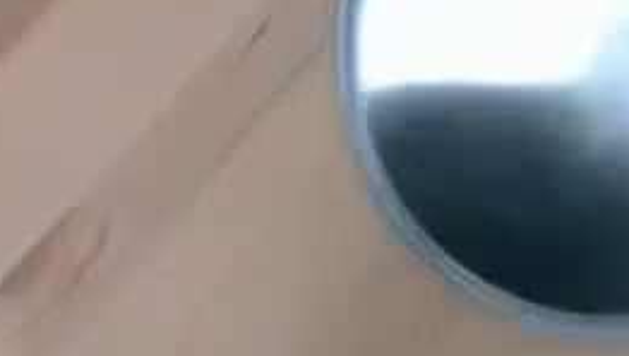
pixel x=238, y=349 depth from viewpoint (meters) ... 0.232
pixel x=243, y=85 z distance from camera (meters) ... 0.232
3D dist pixel x=243, y=85 to pixel x=238, y=349 (meters) ... 0.076
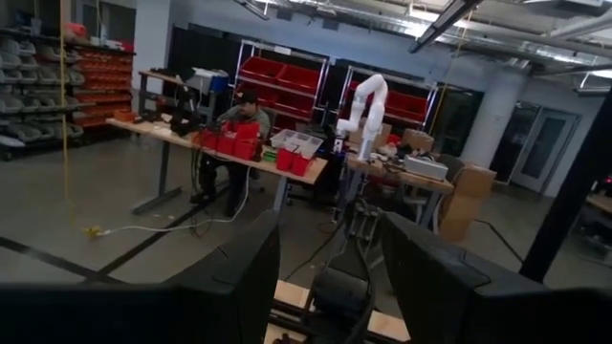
pixel x=461, y=219 depth from viewpoint (meters) ... 3.704
pixel x=524, y=31 z distance from camera (meters) ... 4.373
3D dist pixel x=38, y=43 to pixel x=386, y=22 (meters) ... 4.648
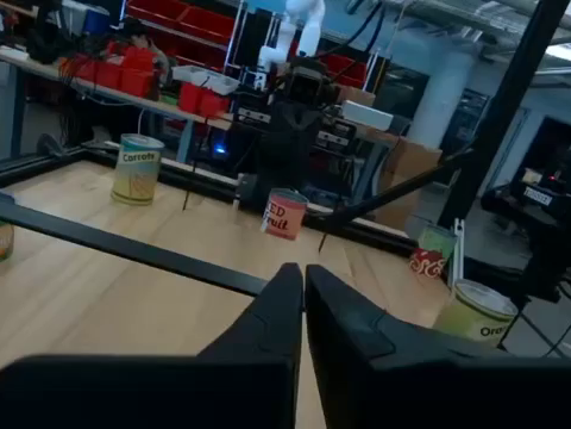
pixel x=50, y=107 depth from viewpoint (meters) ... 3.856
pixel x=302, y=36 z distance from camera (meters) ... 2.100
3D dist pixel x=531, y=136 to pixel x=508, y=73 (meters) ... 4.991
